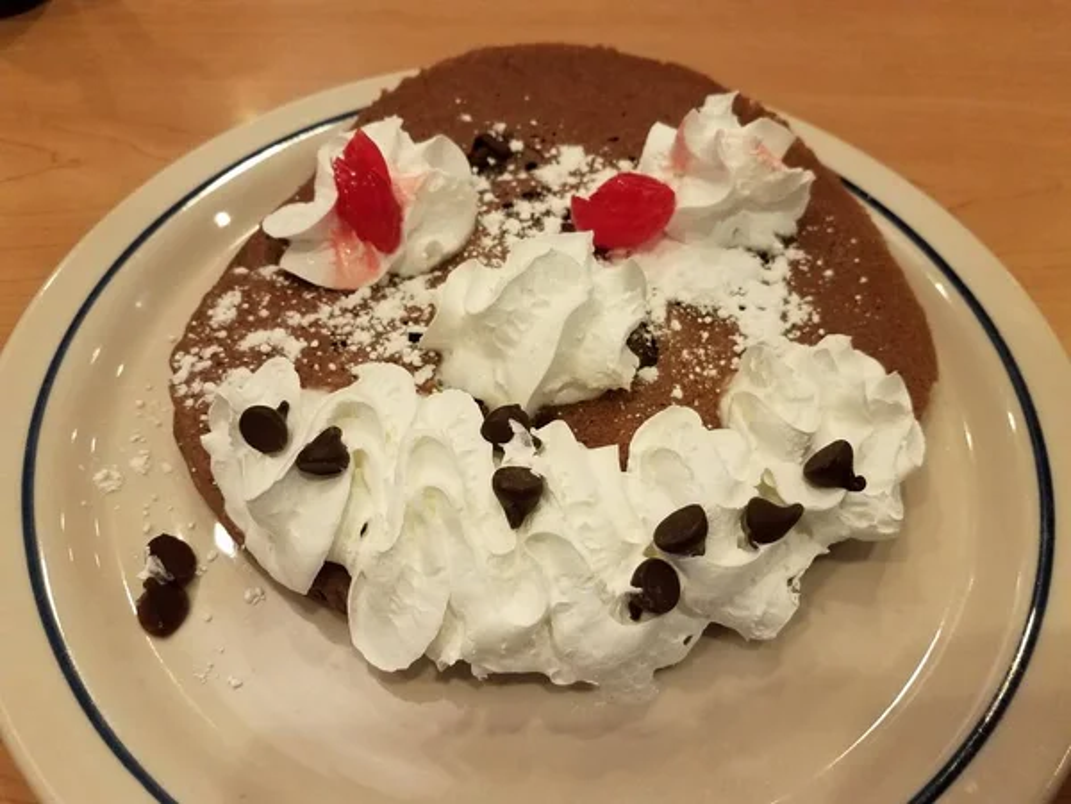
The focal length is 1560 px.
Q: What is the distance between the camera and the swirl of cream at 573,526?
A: 30.1 cm
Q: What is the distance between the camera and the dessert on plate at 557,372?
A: 32.4 cm
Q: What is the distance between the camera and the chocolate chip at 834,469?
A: 30.4 cm
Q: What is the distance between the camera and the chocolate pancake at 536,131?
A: 37.4 cm
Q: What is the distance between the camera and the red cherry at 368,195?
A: 34.1 cm
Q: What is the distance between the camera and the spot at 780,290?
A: 34.7 cm
